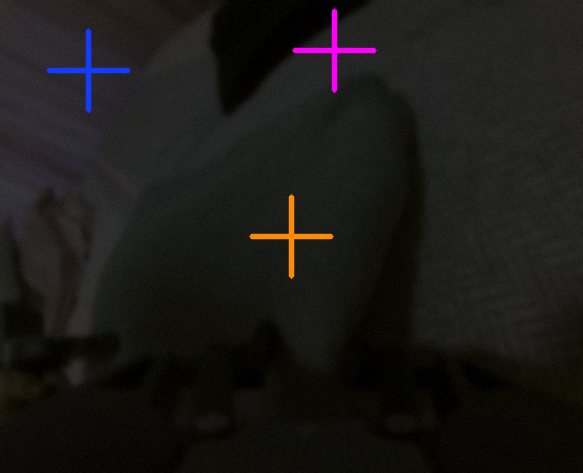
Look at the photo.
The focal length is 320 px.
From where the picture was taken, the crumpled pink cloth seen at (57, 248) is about 67 centimetres away.
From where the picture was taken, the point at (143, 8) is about 140 centimetres away.
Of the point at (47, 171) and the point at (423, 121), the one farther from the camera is the point at (47, 171).
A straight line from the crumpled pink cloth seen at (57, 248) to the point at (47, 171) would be 118 centimetres long.
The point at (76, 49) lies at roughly 126 centimetres from the camera.
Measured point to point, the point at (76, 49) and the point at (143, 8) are 46 centimetres apart.
